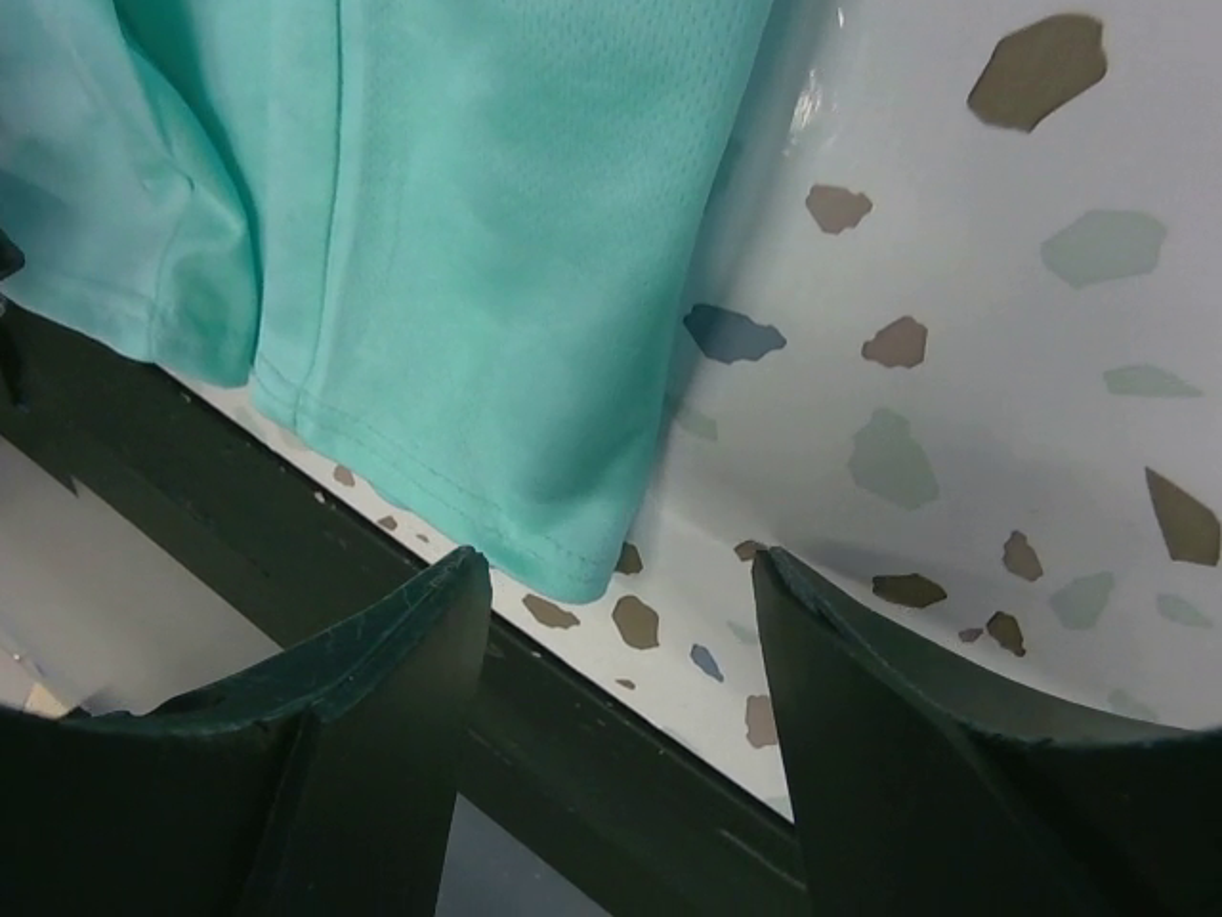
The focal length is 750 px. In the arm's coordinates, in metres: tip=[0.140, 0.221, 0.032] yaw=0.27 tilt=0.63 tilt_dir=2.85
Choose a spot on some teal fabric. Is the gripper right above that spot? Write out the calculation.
Teal fabric: pixel (472, 180)
Where the gripper would land: (679, 500)
Offset right in the picture ≈ -0.040 m
Offset up in the picture ≈ 0.066 m
Picture right, in the arm's axes = (cos(yaw), sin(yaw)) = (cos(0.27), sin(0.27)) = (0.964, 0.267)
Picture up, in the arm's axes = (-sin(yaw), cos(yaw)) = (-0.267, 0.964)
Move = offset right × picture right + offset up × picture up = -0.040 × (0.964, 0.267) + 0.066 × (-0.267, 0.964) = (-0.056, 0.053) m
Target = tip + move = (0.140, 0.221) + (-0.056, 0.053) = (0.084, 0.274) m
Distance to move = √((-0.056)² + 0.053²) = 0.077 m
Lined up (within 0.02 m)? 0.077 ≥ 0.02, so no
